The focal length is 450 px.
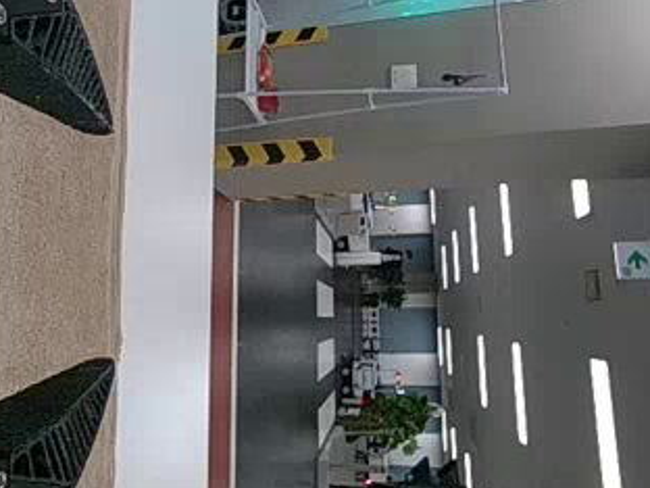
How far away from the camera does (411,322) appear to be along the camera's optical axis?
10.27m

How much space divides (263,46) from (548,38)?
1.34m

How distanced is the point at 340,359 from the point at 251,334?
19.292 ft

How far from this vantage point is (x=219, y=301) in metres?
2.95

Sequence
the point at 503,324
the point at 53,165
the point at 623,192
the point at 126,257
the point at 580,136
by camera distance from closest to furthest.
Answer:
1. the point at 53,165
2. the point at 126,257
3. the point at 580,136
4. the point at 623,192
5. the point at 503,324

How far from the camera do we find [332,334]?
7941mm

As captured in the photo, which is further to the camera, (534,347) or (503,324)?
(503,324)

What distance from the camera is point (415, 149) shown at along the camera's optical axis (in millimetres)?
2236

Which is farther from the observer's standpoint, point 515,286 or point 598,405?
point 515,286

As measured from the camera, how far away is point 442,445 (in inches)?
379.58

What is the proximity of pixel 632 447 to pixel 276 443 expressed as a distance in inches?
108.03

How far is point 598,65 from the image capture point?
6.950 ft

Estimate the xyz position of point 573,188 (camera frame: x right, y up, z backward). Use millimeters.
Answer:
(2149, 479, -4074)

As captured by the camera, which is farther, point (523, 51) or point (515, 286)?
point (515, 286)

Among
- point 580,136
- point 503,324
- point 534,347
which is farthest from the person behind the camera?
point 503,324

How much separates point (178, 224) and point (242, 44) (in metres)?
2.15

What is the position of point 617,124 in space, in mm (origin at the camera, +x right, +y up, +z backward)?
(1273, 524, -2062)

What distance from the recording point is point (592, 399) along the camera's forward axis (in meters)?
3.90

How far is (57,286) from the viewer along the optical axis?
31.9 centimetres

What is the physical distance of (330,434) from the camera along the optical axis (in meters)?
7.25

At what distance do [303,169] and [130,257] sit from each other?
2057 millimetres

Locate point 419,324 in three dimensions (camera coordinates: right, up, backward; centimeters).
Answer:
(207.8, -178.8, -1024.0)

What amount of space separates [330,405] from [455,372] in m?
3.21
